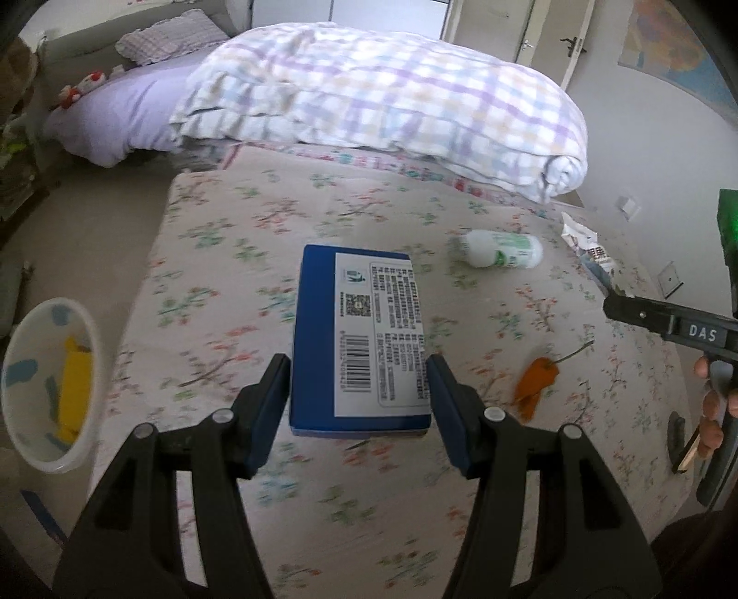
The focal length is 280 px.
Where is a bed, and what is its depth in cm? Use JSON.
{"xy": [258, 285], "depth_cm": 22.3}
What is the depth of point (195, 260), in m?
0.23
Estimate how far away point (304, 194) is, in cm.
29.7
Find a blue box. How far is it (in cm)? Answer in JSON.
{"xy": [360, 331], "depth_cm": 12.0}
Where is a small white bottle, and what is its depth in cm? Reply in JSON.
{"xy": [502, 249], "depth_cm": 25.3}
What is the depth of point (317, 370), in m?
0.11
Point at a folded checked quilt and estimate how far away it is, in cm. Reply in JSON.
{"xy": [383, 106], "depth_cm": 30.5}
